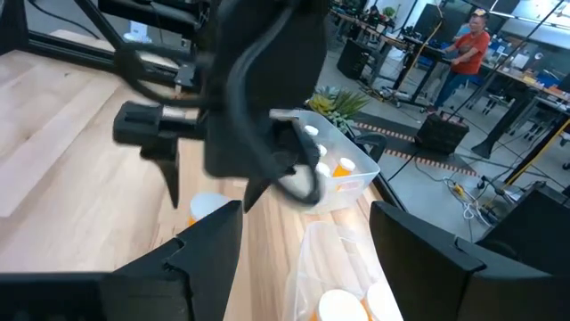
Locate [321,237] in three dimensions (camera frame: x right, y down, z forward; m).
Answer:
(0.053, 0.109, 0.416)

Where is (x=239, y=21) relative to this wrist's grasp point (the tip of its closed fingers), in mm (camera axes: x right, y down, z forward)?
(-33, -88, 33)

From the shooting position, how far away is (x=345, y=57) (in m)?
4.87

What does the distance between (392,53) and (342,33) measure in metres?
0.95

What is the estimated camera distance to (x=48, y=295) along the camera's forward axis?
0.112ft

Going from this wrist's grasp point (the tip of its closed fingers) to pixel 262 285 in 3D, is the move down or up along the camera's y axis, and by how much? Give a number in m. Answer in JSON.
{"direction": "down", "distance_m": 0.119}

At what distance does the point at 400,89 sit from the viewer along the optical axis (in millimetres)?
4705

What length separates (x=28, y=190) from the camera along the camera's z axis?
0.32 metres

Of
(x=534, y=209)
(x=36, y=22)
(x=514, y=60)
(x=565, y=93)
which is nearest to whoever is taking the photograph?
(x=36, y=22)

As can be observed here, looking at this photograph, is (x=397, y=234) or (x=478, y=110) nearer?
(x=397, y=234)

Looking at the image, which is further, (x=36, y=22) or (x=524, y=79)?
(x=524, y=79)

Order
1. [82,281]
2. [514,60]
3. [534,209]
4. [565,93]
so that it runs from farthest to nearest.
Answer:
[514,60] → [565,93] → [534,209] → [82,281]

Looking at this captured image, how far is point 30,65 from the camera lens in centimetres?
52.1

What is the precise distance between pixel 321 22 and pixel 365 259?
1.135ft

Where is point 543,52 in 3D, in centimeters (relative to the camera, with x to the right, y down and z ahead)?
(345.0, -145.5, 378.9)

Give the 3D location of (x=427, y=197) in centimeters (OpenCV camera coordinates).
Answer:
(133.1, 33.0, 265.0)

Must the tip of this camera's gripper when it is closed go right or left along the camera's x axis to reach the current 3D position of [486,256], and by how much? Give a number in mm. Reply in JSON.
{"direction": "right", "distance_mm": 35}

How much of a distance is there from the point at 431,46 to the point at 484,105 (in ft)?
4.67

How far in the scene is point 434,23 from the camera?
409.0 cm

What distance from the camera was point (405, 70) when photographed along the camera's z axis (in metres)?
4.58

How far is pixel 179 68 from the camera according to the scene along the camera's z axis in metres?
0.68

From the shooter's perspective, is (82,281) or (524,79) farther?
(524,79)

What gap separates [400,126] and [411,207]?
5.709ft

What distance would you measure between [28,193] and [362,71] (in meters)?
5.07

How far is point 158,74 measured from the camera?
623 mm

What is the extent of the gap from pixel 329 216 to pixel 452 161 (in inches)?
146.53

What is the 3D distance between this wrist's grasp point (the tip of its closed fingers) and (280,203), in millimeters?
340
